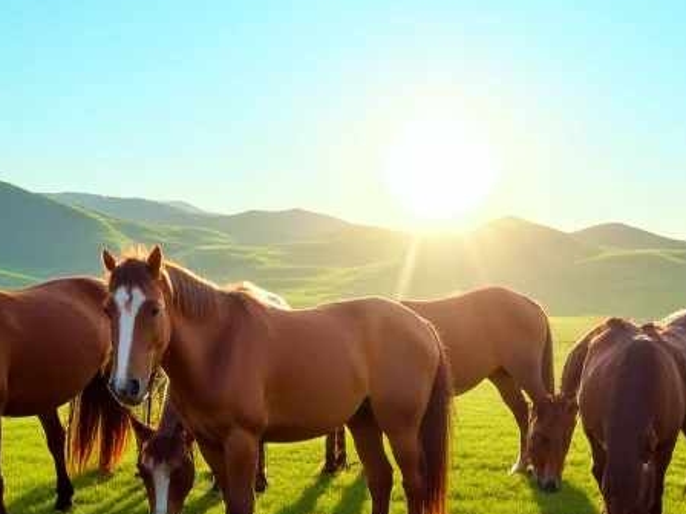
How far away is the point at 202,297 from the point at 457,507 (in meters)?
4.29

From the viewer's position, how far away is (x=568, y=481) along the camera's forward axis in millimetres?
8777

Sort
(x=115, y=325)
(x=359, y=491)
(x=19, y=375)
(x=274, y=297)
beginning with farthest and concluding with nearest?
(x=274, y=297) → (x=359, y=491) → (x=19, y=375) → (x=115, y=325)

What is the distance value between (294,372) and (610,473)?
268cm

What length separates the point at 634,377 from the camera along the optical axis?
560 centimetres

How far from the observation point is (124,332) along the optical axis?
14.9ft

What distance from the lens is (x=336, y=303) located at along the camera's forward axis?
6505 mm

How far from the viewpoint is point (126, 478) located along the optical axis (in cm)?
947

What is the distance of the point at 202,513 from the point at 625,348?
503 centimetres

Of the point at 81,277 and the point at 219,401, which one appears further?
the point at 81,277

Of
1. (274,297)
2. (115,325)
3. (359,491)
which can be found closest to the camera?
(115,325)

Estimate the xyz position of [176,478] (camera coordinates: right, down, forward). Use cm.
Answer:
(-174, 233, 686)

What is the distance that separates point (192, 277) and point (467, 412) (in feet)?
43.5

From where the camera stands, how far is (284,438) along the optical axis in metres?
5.77

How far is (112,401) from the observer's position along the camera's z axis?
9.08 m

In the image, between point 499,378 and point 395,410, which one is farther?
point 499,378

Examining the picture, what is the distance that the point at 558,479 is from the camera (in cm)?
824

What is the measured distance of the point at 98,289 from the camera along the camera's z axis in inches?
356

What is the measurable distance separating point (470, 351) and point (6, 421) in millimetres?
11373

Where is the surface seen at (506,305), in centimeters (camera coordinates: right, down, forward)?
(246, 75, 986)

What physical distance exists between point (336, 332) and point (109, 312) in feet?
6.70

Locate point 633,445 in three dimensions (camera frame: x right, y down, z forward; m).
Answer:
(2.34, 1.53, 5.16)

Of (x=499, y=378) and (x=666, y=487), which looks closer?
(x=666, y=487)
